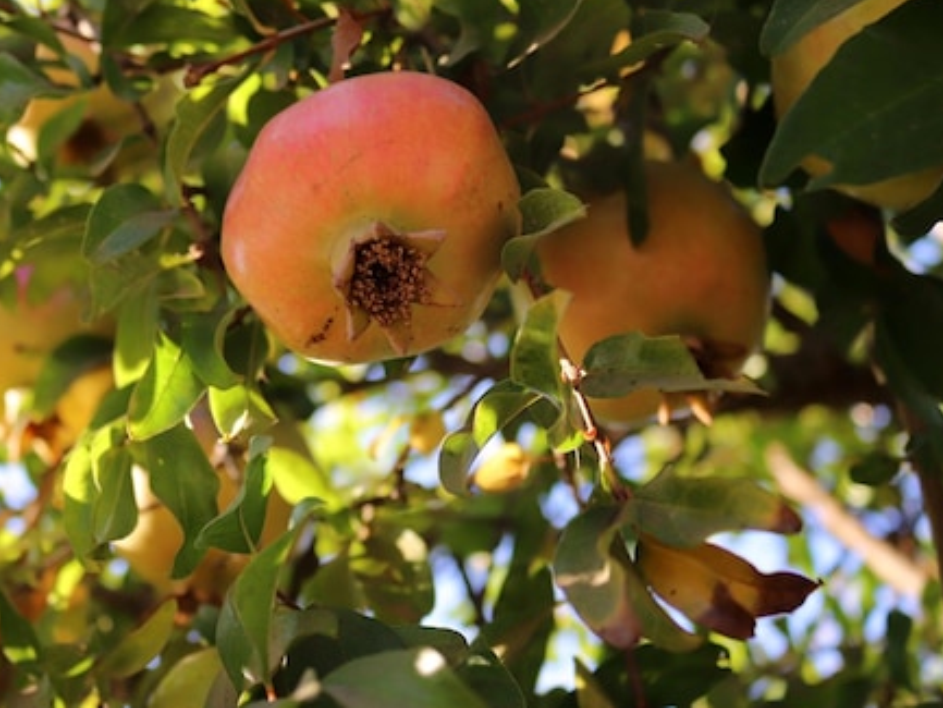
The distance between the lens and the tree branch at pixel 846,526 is 1136 mm.
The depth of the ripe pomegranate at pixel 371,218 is 576 mm.
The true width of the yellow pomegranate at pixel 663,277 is 77 mm.
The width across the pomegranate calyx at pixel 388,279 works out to 31 mm.
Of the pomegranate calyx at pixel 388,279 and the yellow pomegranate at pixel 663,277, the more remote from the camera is the yellow pomegranate.
